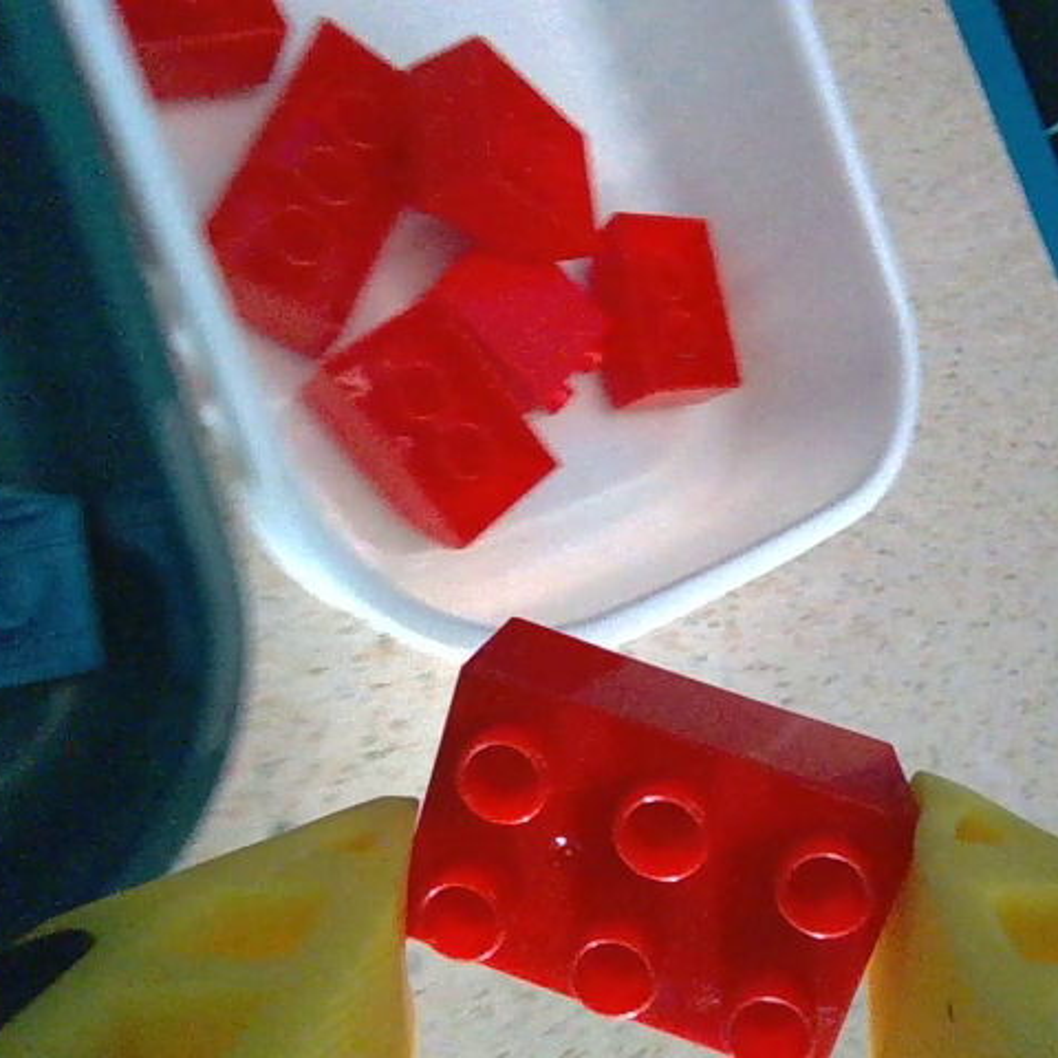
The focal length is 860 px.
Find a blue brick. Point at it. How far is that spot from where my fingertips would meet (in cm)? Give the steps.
Where the fingertips would meet: pixel (648, 843), depth ≈ 9.3 cm
Blue brick: pixel (9, 591), depth ≈ 13.4 cm
Forward = object depth - fingertip depth = 13.4 - 9.3 = 4.1 cm
Right of the fingertips ≈ -10.1 cm
Down from the fingertips ≈ -2.4 cm
Distance = sqrt(forward^2 + right^2 + down^2) = sqrt(4.1^2 + (-10.1)^2 + (-2.4)^2) = 11.2 cm
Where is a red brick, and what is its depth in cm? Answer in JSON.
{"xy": [657, 847], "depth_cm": 8.2}
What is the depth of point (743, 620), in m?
0.256
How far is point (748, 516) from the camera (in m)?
0.208
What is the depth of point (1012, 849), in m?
0.076
